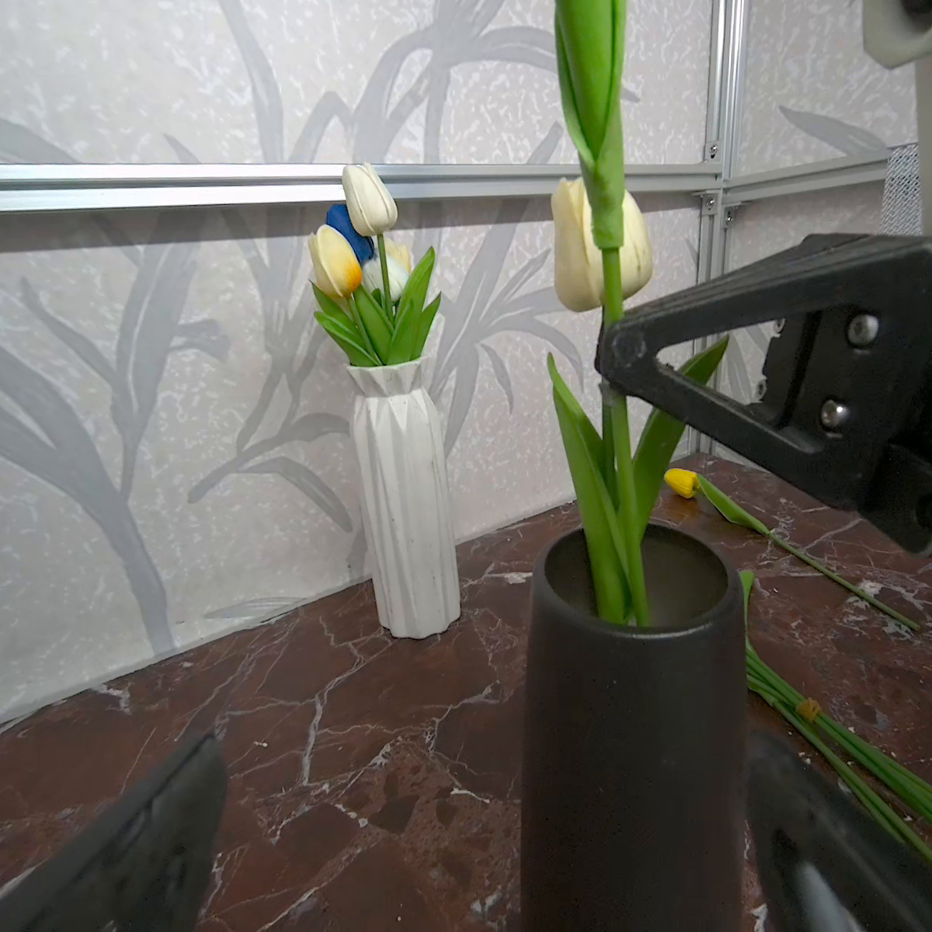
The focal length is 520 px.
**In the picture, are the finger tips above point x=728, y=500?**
no

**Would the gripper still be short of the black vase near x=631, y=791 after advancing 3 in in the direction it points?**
no

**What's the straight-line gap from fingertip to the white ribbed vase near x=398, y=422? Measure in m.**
around 0.349 m

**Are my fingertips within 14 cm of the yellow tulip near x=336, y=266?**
no

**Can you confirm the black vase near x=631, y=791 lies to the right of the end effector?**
yes

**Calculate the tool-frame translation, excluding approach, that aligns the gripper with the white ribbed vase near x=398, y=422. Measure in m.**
left: 0.062 m, down: 0.075 m

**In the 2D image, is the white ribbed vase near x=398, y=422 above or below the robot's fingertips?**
above

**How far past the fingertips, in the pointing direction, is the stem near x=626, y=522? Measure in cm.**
around 8.7 cm

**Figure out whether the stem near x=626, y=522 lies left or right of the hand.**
right

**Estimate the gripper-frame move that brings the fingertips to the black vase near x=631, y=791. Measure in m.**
right: 0.048 m, down: 0.070 m, forward: 0.041 m

